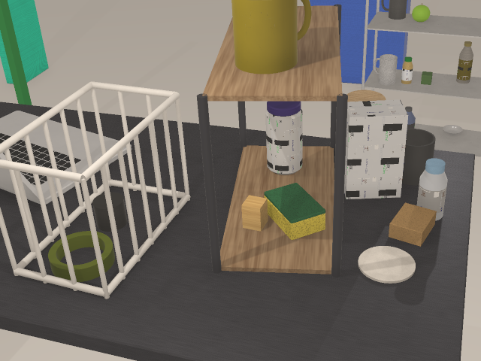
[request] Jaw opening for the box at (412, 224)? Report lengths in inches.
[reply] 2.3 inches
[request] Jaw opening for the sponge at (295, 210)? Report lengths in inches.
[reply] 3.3 inches
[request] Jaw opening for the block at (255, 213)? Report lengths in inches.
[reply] 1.6 inches
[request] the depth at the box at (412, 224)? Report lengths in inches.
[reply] 40.6 inches
